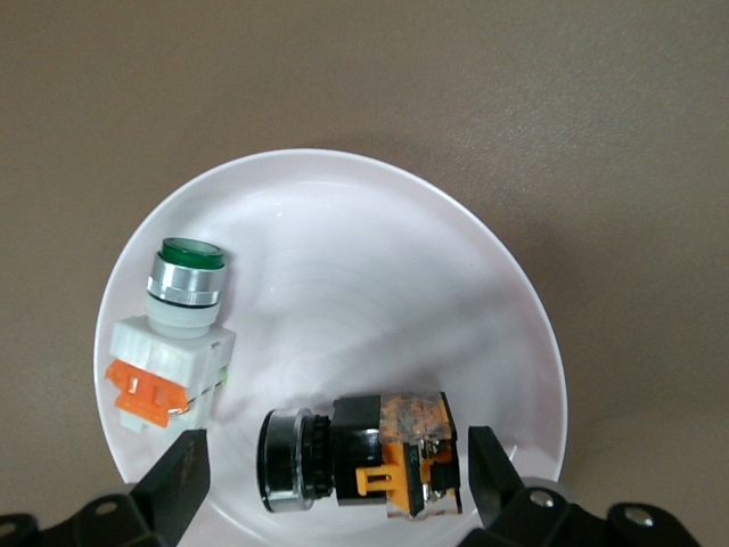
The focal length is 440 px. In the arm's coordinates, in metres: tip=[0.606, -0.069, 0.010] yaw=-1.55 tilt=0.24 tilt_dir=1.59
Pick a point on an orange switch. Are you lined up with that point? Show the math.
Orange switch: at (359, 454)
Going straight down, the gripper lands at: (338, 435)
Offset right in the image ≈ 0.012 m
Offset up in the image ≈ 0.002 m
Image right, in the arm's axes = (cos(yaw), sin(yaw)) = (cos(-1.55), sin(-1.55)) = (0.021, -1.000)
Image up, in the arm's axes = (-sin(yaw), cos(yaw)) = (1.000, 0.021)
Move = offset right × image right + offset up × image up = 0.012 × (0.021, -1.000) + 0.002 × (1.000, 0.021) = (0.002, -0.012) m
Target = tip + move = (0.606, -0.069) + (0.002, -0.012) = (0.608, -0.081) m
Length of the move = √(0.002² + (-0.012)²) = 0.012 m
Lined up (within 0.02 m)? 0.012 < 0.02, so yes
